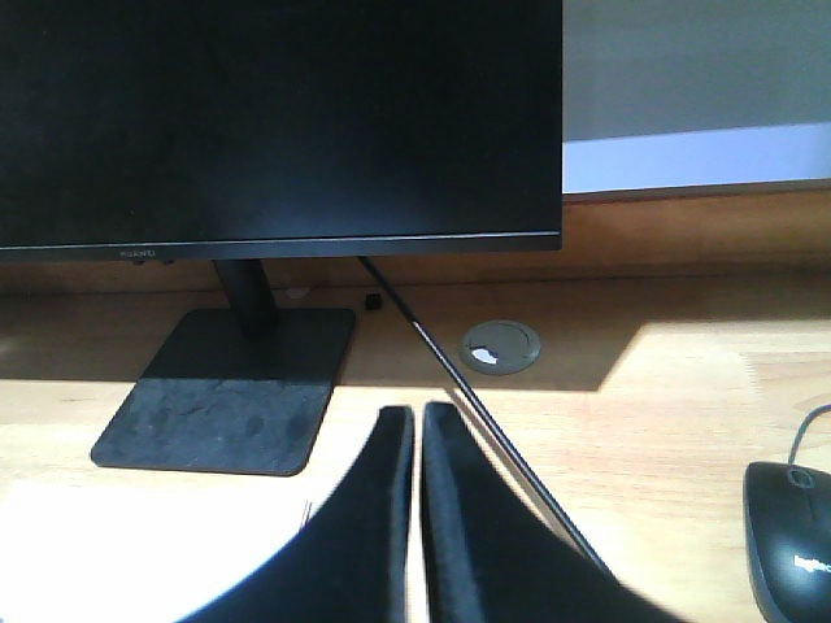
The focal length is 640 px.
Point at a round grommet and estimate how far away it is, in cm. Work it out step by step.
Location: (501, 348)
Endpoints: (461, 347), (540, 347)
Apparent span = 540 - 461 = 79 px
True span: about 6.6 cm
Distance = focal length * true span / apparent span = 640 * 6.6 / 79 = 53.5 cm
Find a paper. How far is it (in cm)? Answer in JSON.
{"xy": [130, 558], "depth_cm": 42.0}
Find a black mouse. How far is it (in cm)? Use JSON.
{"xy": [792, 539], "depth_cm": 34.3}
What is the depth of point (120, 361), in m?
0.60
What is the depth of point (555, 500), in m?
0.40
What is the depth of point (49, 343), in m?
0.64
